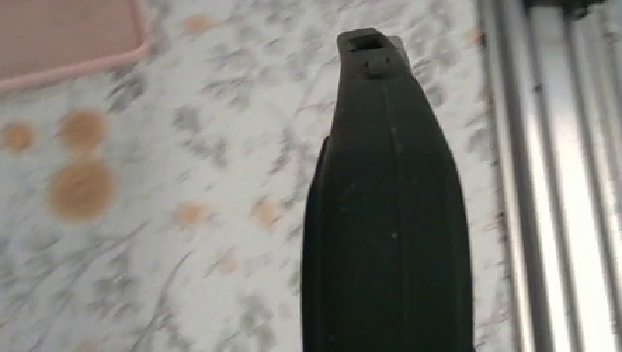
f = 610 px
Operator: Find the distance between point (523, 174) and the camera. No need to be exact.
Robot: 40 cm
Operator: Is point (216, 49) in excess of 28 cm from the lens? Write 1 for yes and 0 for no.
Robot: 1
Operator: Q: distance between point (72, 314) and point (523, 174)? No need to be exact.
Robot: 29 cm
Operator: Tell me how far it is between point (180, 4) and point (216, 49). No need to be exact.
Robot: 5 cm
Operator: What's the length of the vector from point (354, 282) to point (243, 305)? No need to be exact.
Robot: 31 cm
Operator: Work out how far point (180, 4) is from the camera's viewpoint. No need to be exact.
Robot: 44 cm
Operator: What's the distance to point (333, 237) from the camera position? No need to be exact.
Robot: 7 cm
